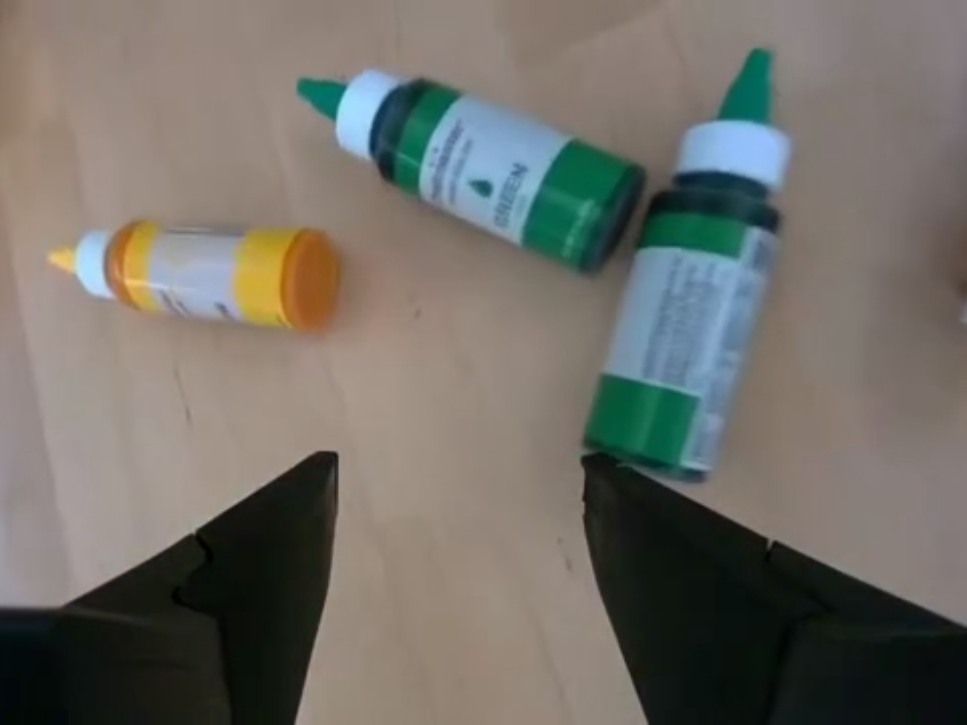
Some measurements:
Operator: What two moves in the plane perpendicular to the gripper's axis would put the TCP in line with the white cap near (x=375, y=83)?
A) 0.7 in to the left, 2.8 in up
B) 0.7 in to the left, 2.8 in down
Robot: A) 0.7 in to the left, 2.8 in up
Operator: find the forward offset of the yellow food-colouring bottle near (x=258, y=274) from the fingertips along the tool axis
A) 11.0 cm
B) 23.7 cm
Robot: A) 11.0 cm
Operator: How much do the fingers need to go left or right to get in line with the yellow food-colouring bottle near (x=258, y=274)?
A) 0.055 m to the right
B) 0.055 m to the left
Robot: B) 0.055 m to the left
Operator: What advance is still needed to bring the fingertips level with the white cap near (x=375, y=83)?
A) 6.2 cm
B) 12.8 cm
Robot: B) 12.8 cm
